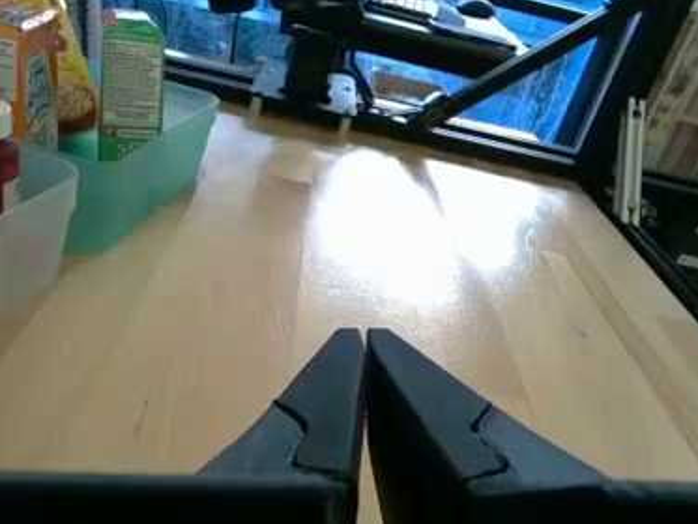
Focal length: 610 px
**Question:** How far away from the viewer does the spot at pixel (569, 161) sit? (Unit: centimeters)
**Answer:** 77.4 cm

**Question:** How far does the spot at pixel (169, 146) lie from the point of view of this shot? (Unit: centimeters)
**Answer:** 41.7 cm

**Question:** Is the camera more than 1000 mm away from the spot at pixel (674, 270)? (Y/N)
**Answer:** N

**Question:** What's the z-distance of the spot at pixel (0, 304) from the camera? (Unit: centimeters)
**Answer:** 29.4 cm

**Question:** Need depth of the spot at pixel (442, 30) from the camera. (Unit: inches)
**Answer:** 44.9 in

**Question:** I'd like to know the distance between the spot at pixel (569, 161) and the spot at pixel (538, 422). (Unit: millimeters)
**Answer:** 505 mm

